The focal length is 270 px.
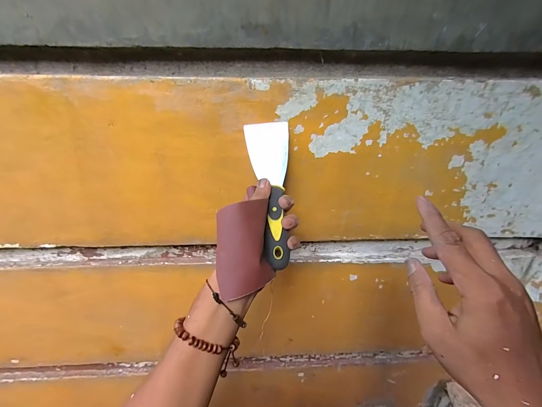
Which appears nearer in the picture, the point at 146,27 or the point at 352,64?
the point at 146,27

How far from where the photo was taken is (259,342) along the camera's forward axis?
0.56 metres

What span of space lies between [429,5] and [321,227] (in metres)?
0.33

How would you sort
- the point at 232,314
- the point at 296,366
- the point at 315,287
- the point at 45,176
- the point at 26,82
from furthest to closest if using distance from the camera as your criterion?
the point at 296,366 → the point at 315,287 → the point at 45,176 → the point at 26,82 → the point at 232,314

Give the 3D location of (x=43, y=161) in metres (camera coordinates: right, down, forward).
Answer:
(-0.326, -0.061, 0.381)

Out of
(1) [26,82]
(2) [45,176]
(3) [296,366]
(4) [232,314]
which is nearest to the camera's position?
(4) [232,314]

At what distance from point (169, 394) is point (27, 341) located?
19.20 inches

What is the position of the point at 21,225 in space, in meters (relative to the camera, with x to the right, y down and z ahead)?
(-0.396, 0.035, 0.421)

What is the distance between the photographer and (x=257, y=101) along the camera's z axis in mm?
363

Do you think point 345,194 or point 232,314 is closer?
point 232,314

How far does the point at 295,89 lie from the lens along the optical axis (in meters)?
0.36

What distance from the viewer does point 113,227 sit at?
43.2 centimetres

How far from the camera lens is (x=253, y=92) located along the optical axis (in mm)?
357

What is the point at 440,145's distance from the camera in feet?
1.32

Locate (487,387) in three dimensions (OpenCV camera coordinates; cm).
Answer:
(15.5, 13.2, 19.0)

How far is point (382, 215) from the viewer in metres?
0.45

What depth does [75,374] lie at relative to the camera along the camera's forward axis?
0.59m

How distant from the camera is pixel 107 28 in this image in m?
0.32

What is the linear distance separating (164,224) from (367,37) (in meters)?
0.40

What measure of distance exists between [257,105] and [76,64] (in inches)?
9.37

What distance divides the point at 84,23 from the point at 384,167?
436 mm

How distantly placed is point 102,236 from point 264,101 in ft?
1.12

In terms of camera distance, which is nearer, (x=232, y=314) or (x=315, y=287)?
(x=232, y=314)
